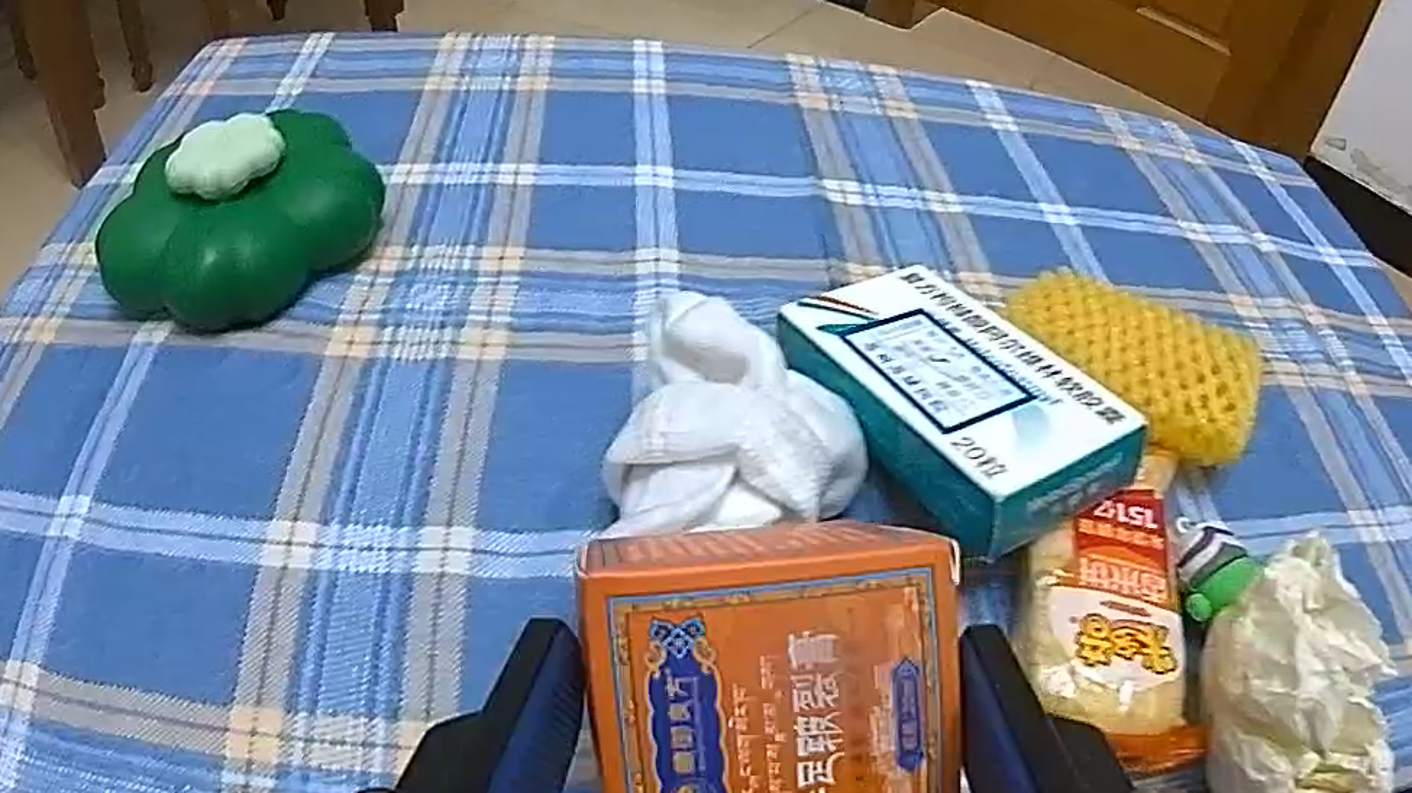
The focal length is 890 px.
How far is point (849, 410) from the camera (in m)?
0.205
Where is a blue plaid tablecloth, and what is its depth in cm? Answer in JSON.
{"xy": [209, 499], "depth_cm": 18.6}
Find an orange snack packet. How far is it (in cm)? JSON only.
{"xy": [1114, 644], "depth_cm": 17.5}
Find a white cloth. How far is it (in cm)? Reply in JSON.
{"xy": [730, 427], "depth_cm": 17.6}
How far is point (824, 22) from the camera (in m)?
1.756
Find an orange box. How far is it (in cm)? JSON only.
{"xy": [781, 709], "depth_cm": 10.6}
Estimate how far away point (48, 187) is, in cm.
108.4
